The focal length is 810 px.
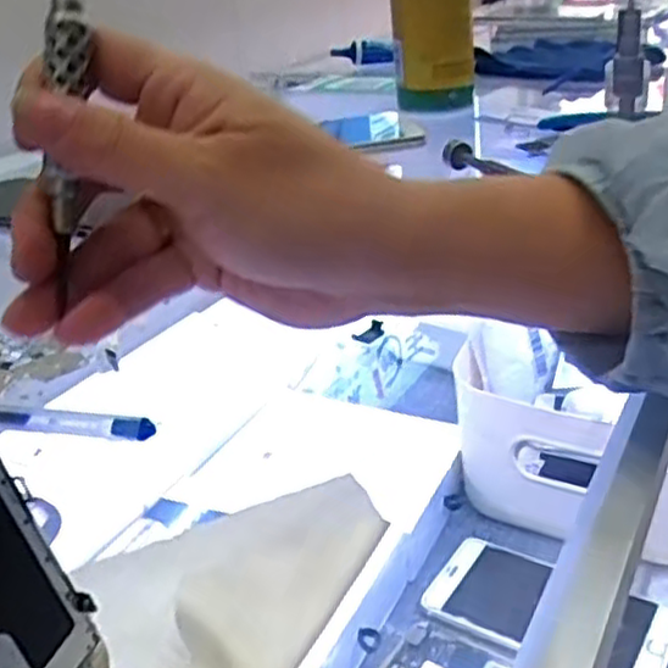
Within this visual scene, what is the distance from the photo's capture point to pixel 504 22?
937mm

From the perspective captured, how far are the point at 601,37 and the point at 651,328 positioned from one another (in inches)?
27.49

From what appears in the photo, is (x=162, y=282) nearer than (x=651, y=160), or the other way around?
(x=651, y=160)

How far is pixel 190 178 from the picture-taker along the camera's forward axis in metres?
0.219

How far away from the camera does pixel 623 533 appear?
217 mm

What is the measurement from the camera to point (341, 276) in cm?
23.6

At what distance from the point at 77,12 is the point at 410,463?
50.0 cm

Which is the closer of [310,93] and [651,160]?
[651,160]

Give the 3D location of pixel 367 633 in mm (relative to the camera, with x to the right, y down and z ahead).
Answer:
(21, 181, 509)

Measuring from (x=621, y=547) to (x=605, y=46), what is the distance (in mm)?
683

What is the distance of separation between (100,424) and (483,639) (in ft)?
1.105

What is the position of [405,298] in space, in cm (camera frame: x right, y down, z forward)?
(2.2, -1.1, 24.6)

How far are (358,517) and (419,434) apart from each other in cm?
45.3

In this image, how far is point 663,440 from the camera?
24.2cm

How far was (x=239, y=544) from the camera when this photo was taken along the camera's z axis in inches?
8.39

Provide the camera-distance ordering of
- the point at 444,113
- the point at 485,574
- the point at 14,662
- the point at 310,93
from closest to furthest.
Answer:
1. the point at 14,662
2. the point at 485,574
3. the point at 444,113
4. the point at 310,93

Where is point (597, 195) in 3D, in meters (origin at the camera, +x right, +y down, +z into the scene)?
(0.078, -0.041, 0.234)

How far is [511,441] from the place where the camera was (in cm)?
55.7

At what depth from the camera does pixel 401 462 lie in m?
0.669

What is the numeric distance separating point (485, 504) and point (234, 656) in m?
0.449

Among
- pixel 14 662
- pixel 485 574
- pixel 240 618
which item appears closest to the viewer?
pixel 14 662

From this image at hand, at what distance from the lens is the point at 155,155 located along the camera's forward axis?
0.724ft

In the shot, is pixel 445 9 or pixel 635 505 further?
pixel 445 9
